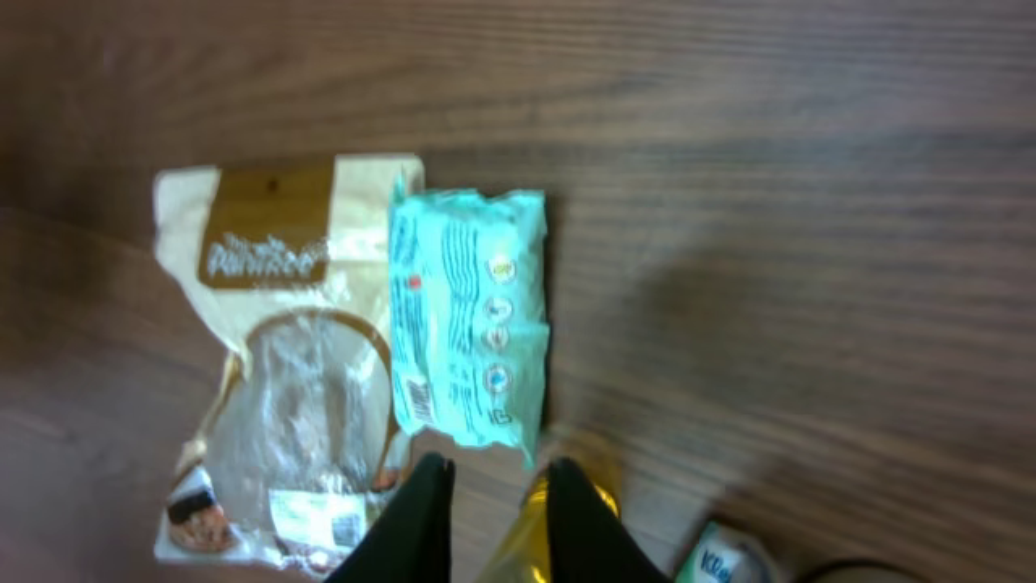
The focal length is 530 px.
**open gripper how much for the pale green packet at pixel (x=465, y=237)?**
Maybe 2.7 inches.

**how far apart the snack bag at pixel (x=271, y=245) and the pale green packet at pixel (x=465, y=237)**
4.1 inches or so.

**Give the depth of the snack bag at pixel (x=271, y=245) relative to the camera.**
About 9.8 inches.

